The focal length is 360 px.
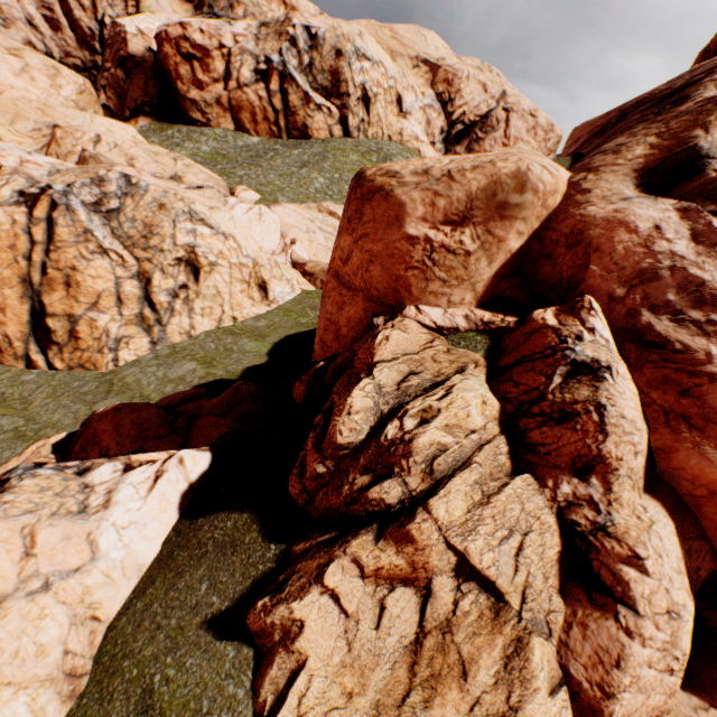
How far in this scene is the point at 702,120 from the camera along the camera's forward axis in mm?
5953

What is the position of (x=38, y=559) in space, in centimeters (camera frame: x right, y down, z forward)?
(-449, 282, 503)

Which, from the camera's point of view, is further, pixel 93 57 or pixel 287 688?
pixel 93 57

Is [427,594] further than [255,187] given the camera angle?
No

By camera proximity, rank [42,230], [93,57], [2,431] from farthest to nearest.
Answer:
[93,57] > [42,230] > [2,431]

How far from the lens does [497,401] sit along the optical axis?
18.2 feet

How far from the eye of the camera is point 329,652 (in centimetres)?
426

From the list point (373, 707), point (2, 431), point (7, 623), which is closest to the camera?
point (373, 707)

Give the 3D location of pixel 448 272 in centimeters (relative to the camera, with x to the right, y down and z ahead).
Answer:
(161, -153, 639)

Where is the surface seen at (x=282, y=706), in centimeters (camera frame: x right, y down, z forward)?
(-85, 389, 401)

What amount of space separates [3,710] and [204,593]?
2.33 metres

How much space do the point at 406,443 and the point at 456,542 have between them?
4.52 ft

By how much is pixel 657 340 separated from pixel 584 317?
992mm

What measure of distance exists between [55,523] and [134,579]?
1457mm

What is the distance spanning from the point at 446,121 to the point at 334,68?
24.2 metres

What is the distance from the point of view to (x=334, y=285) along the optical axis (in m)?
7.91

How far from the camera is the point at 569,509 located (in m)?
5.05

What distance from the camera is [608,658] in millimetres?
4188

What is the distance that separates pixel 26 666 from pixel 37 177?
65.5 feet

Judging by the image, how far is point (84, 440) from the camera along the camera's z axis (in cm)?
1237

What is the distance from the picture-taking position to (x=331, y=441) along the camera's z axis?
511 cm

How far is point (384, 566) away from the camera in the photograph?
444 centimetres

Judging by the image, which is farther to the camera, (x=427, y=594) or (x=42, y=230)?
(x=42, y=230)
